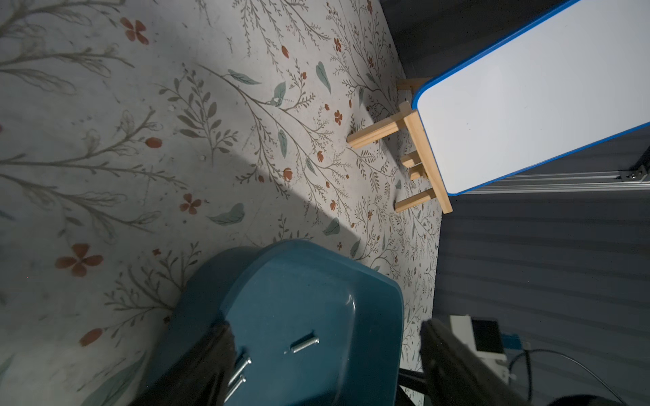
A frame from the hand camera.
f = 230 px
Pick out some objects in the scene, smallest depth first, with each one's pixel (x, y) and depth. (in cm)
- small whiteboard: [576, 77]; 23.0 cm
- blue plastic bin: [316, 325]; 24.1 cm

